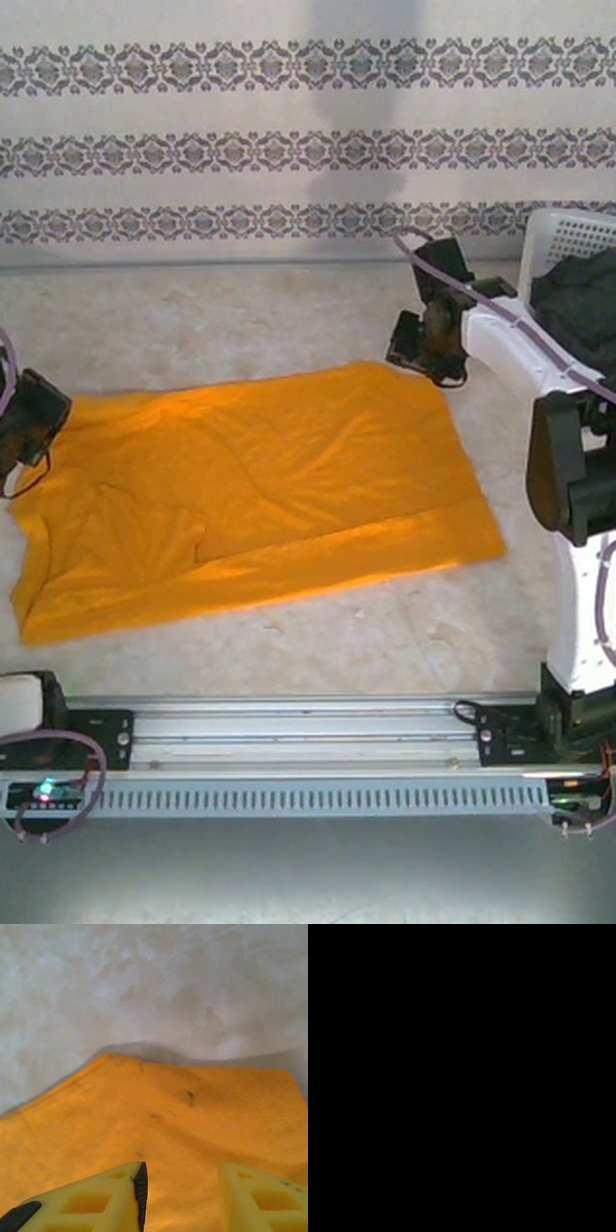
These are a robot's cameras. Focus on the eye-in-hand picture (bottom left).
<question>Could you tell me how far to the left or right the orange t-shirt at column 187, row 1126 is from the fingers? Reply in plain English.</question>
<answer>Laterally, the orange t-shirt at column 187, row 1126 lies away from the gripper tips by 0.4 cm to the right.</answer>
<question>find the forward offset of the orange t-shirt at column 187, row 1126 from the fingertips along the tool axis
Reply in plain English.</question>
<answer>Along the tool axis, the orange t-shirt at column 187, row 1126 sits beyond the tool tip by 6.7 cm.</answer>
